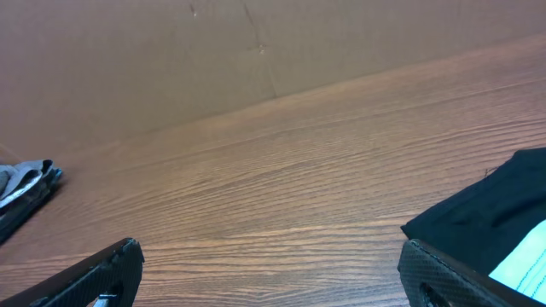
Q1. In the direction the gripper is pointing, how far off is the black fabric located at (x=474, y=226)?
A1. 4.8 inches.

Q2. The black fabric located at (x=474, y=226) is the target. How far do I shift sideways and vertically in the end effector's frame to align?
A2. Right 7.1 inches and down 3.5 inches.

